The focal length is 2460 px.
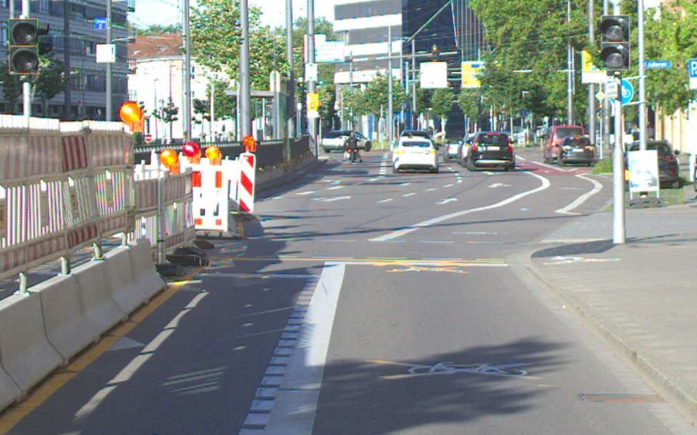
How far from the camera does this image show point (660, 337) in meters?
17.6

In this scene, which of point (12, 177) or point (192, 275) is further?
point (192, 275)

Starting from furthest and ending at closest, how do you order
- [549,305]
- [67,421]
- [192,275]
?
[192,275] > [549,305] > [67,421]

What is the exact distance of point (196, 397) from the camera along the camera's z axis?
1429 centimetres

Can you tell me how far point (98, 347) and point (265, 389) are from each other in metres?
2.39

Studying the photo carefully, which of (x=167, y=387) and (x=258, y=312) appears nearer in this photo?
(x=167, y=387)

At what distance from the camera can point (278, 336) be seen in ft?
60.2

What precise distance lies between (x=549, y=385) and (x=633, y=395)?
0.59 m

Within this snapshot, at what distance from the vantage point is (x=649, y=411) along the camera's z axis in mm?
14061

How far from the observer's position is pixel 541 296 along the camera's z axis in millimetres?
23266

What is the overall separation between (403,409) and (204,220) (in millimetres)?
16632

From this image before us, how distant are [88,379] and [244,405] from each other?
5.52 feet

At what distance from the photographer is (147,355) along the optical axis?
55.2ft

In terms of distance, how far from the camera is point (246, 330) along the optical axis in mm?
18960

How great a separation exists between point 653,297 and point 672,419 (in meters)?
8.07

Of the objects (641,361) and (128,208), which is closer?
(641,361)

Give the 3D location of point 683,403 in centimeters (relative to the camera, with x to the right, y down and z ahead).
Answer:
(197, 109, 1449)

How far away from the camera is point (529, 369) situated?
16.3 m

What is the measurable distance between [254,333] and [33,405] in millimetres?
5348

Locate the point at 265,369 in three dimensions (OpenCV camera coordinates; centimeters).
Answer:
(-53, 98, 1591)

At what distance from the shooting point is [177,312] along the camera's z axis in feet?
66.7

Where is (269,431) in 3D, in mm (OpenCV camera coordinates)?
(-412, 1106, 12891)

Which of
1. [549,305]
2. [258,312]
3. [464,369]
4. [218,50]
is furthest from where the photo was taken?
[218,50]
